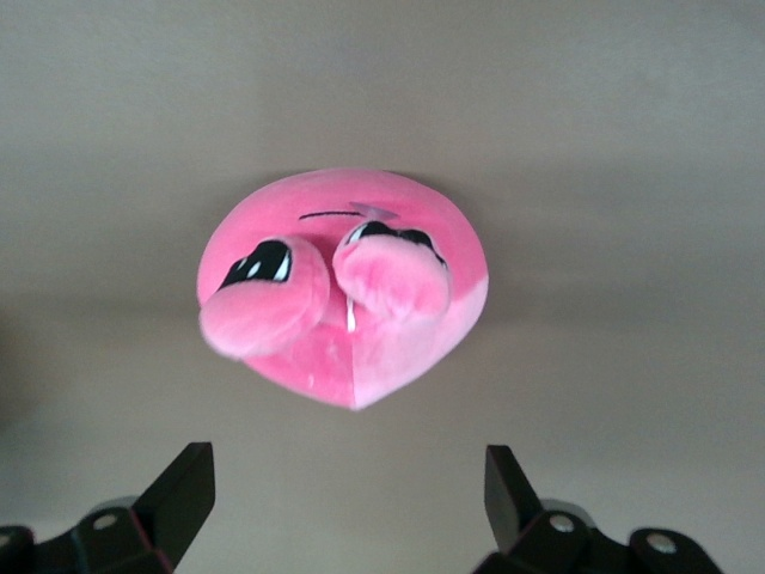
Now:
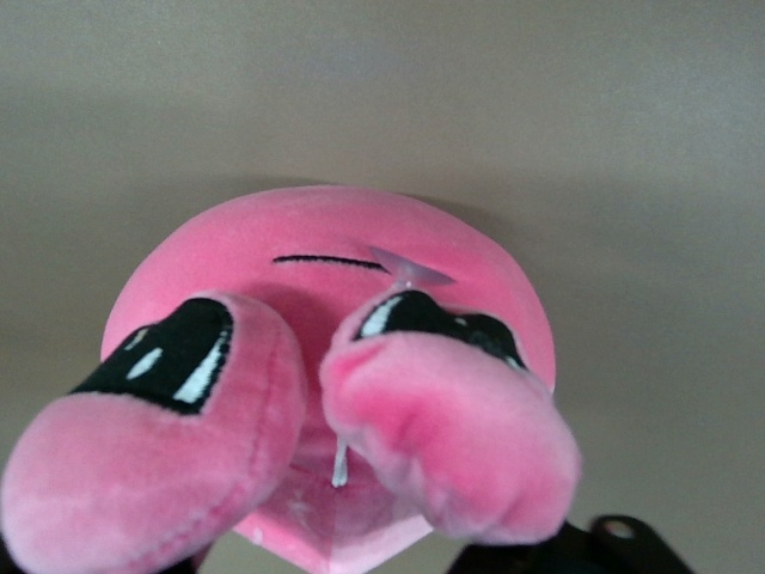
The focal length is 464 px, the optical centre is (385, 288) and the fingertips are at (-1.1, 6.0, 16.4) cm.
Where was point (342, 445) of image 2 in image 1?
[350, 303]
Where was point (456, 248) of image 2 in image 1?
[404, 198]
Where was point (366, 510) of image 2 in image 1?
[368, 345]
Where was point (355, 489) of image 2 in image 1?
[360, 333]
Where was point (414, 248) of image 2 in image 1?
[378, 201]
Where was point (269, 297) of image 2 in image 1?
[302, 236]
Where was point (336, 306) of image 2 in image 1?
[337, 237]
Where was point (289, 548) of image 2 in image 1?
[330, 383]
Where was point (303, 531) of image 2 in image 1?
[336, 366]
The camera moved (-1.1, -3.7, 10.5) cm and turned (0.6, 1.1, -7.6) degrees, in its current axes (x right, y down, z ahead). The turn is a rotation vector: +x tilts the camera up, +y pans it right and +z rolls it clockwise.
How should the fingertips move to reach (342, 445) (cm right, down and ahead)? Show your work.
In image 1: (350, 303)
Lens distortion: small
Without the rotation = (350, 303) rotated by (-0.6, -1.1, 7.6) degrees = (339, 303)
Shift in y = 303 − 445 = -142 px
Pixels from centre = 303 − 288 = 15 px
Depth = (focal length × move down − pixels from centre × move ahead) ÷ shift = (464 × (-3.7) − 15 × 10.5) ÷ (-142) = (-1716.8 − 157.5) ÷ (-142) = -1874.3 ÷ (-142) = 13.2 cm
Right of the camera = (x − centre x) × depth ÷ focal length = (342 − 385) × 13.2 ÷ 464 = -1.2 cm
Down from the camera = (y − centre y) × depth ÷ focal length = (445 − 288) × 13.2 ÷ 464 = 4.5 cm
Offset = (right, down, depth) − fingertips = (-1.2, 4.5, 13.2) − (-1.1, 6.0, 16.4) = (-0.1, -1.5, -3.2) cm
Is that point where the fingertips would close? no
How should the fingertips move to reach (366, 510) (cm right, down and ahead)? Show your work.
In image 1: (368, 345)
Lens distortion: small
Without the rotation = (368, 345) rotated by (-0.6, -1.1, 7.6) degrees = (351, 347)
Shift in y = 347 − 510 = -163 px
Pixels from centre = 347 − 288 = 59 px
Depth = (focal length × move down − pixels from centre × move ahead) ÷ shift = (464 × (-3.7) − 59 × 10.5) ÷ (-163) = (-1716.8 − 619.5) ÷ (-163) = -2336.3 ÷ (-163) = 14.3 cm
Right of the camera = (x − centre x) × depth ÷ focal length = (366 − 385) × 14.3 ÷ 464 = -0.6 cm
Down from the camera = (y − centre y) × depth ÷ focal length = (510 − 288) × 14.3 ÷ 464 = 6.8 cm
Offset = (right, down, depth) − fingertips = (-0.6, 6.8, 14.3) − (-1.1, 6.0, 16.4) = (0.5, 0.8, -2.1) cm
Is that point where the fingertips would close? yes
